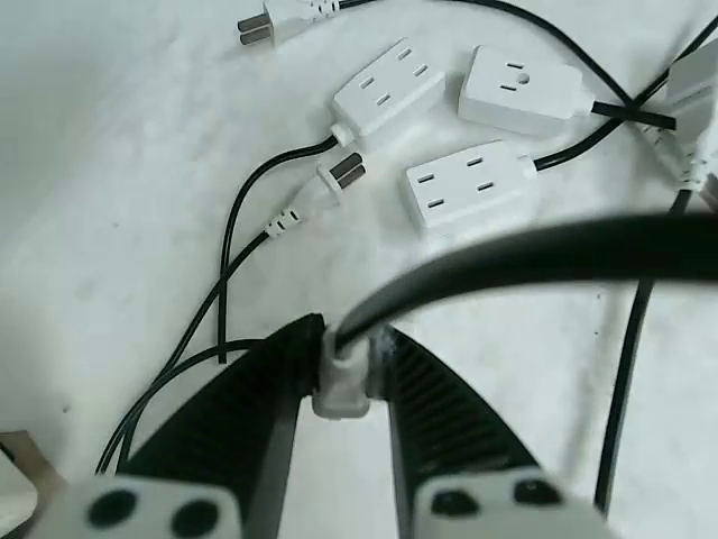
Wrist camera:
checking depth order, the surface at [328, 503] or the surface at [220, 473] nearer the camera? surface at [220, 473]
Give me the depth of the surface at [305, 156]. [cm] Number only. 25.3
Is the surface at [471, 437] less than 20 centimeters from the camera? yes
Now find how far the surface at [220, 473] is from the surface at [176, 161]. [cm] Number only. 21.5
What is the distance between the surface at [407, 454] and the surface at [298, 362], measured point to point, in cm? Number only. 3.7
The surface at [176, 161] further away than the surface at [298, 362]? yes
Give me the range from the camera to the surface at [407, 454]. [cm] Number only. 9.0
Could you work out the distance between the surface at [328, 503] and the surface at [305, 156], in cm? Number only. 15.7
